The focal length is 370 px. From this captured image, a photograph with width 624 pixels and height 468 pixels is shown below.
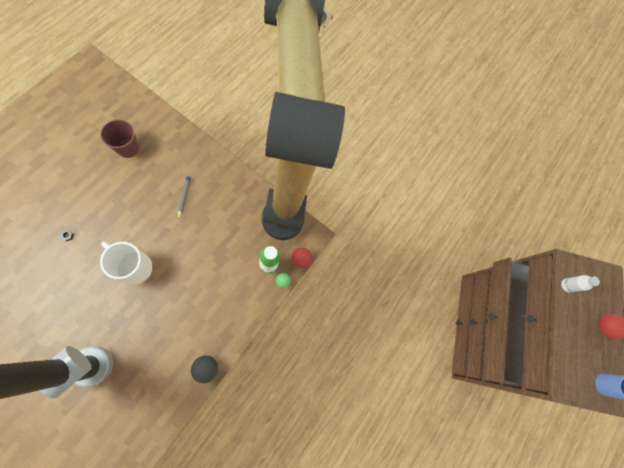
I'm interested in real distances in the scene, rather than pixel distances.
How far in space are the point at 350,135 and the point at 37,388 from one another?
179.3 cm

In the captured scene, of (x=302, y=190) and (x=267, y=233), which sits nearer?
(x=302, y=190)

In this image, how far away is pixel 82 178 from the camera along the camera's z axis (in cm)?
104.5

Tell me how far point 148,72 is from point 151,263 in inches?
57.15

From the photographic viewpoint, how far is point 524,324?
151.6 cm

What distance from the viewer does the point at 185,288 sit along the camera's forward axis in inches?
39.70

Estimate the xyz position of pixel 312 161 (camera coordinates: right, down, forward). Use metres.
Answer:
(0.001, -0.106, 0.539)

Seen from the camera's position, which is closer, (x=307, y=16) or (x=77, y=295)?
(x=307, y=16)

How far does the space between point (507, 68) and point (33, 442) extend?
288.2 cm

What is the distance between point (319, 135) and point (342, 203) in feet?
4.82

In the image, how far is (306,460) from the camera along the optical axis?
162.6cm

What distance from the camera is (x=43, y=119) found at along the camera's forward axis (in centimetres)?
107.3

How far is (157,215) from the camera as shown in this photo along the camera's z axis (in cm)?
104.8

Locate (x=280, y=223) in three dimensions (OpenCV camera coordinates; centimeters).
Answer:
(-8.4, -2.7, 97.7)

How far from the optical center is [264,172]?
1951 millimetres

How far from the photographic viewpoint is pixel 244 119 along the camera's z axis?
201.4cm

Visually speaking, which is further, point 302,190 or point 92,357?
point 92,357

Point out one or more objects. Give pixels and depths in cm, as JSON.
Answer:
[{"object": "ball", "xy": [204, 369], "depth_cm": 90.2}, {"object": "cup", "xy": [120, 136], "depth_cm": 107.1}, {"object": "mug", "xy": [125, 262], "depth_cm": 99.9}, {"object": "bottle", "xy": [269, 259], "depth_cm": 91.9}]
